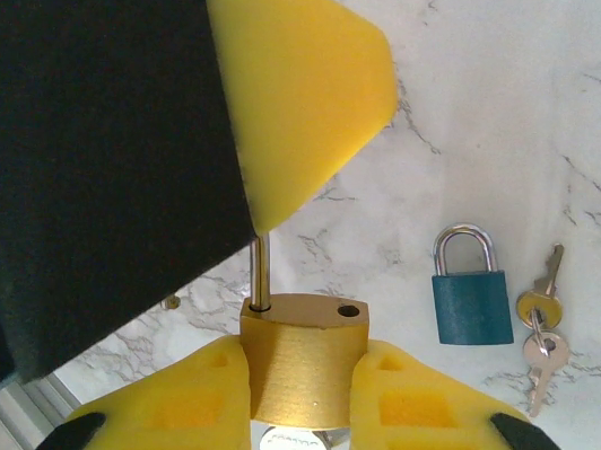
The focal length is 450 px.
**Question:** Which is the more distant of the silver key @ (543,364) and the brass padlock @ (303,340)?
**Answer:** silver key

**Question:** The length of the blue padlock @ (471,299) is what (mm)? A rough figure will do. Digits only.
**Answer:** 43

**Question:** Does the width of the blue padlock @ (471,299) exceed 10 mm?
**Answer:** yes

